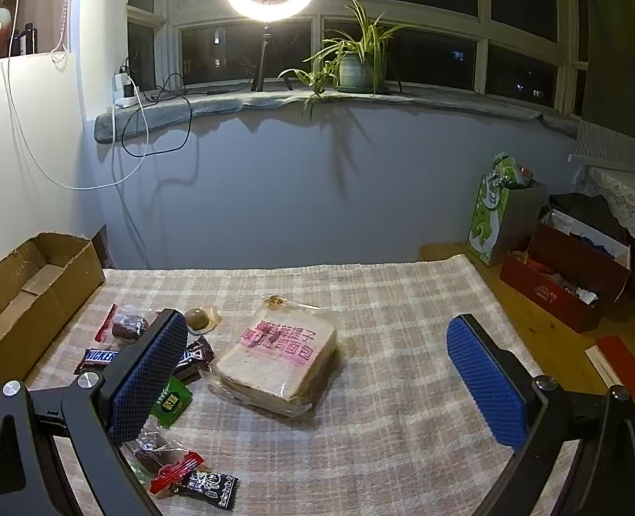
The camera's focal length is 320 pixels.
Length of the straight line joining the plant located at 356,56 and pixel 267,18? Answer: The vector from the plant located at 356,56 to pixel 267,18 has a length of 0.30 metres.
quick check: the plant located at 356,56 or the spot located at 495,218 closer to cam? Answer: Depth-wise, of the plant located at 356,56 and the spot located at 495,218, the nearer is the plant.
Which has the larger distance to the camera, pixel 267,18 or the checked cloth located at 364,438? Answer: Looking at pixel 267,18 and the checked cloth located at 364,438, the one further back is pixel 267,18.
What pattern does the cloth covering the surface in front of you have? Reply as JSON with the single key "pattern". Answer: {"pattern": "checked"}
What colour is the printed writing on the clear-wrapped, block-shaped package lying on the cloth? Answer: Pink
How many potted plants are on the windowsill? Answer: Just one
